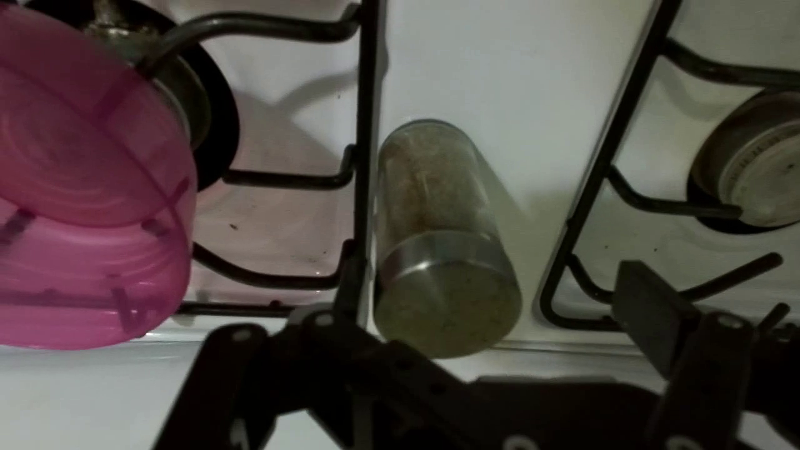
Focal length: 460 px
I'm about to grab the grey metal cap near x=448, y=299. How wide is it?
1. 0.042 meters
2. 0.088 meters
1.
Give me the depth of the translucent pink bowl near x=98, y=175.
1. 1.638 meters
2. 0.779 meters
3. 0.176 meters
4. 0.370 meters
3.
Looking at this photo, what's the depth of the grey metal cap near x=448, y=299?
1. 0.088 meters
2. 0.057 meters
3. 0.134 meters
3.
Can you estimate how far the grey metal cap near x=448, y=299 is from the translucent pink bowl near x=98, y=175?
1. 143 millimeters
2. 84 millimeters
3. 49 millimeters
1.
